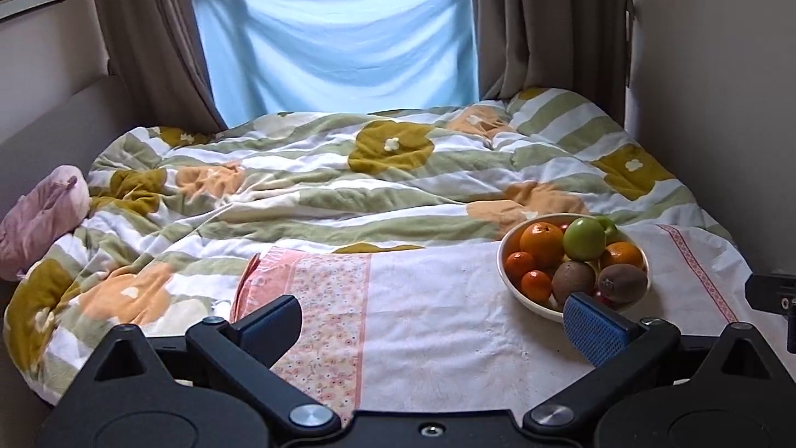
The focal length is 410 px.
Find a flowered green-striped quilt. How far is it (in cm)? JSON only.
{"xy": [184, 209], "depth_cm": 102.6}
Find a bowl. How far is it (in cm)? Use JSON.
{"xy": [509, 244], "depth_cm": 52.6}
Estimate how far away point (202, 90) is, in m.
1.46
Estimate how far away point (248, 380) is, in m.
0.07
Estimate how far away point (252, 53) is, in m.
1.53
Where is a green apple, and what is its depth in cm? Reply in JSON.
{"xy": [585, 236], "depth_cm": 46.4}
